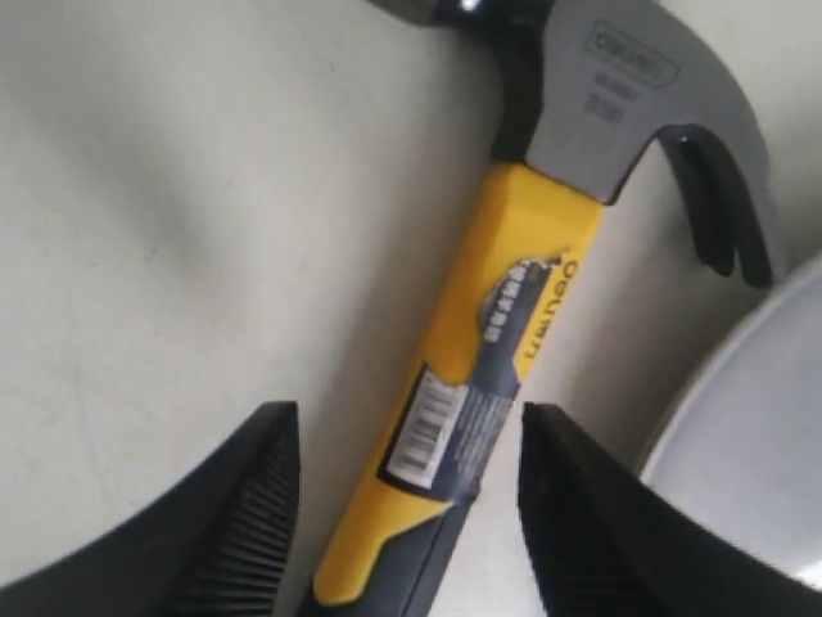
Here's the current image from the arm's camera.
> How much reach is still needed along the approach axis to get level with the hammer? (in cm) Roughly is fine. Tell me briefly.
3 cm along the approach axis.
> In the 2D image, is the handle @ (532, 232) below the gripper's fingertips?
No.
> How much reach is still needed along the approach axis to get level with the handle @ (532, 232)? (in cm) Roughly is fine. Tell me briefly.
2 cm along the approach axis.
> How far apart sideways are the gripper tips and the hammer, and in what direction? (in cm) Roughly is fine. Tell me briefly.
My estimate is 4 cm to the right.
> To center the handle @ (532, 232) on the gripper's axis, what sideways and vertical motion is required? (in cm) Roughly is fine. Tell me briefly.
Shift 2 cm to the right and 4 cm up.
